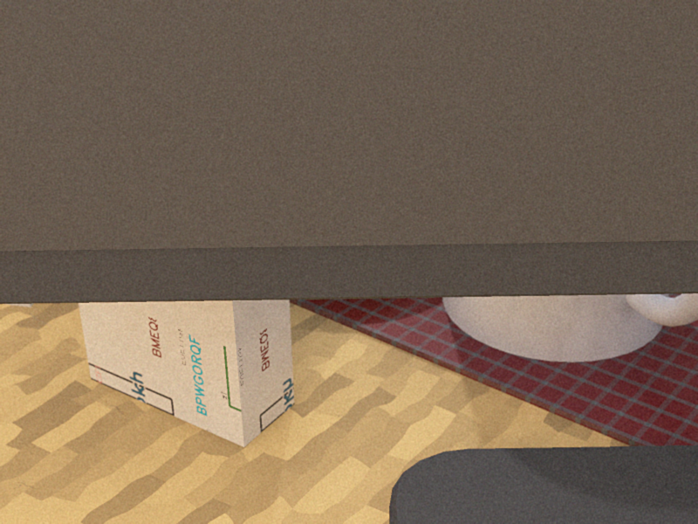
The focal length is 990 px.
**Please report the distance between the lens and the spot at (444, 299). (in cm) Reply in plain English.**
It's 40.1cm away.

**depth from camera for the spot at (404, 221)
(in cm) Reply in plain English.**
That's 17.6cm.

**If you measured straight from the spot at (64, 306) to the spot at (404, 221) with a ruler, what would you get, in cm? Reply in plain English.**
~26.9cm

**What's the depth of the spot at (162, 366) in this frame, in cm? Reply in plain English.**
I'd estimate 33.5cm.

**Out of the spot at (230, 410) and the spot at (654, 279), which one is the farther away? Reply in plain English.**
Looks like the spot at (230, 410).

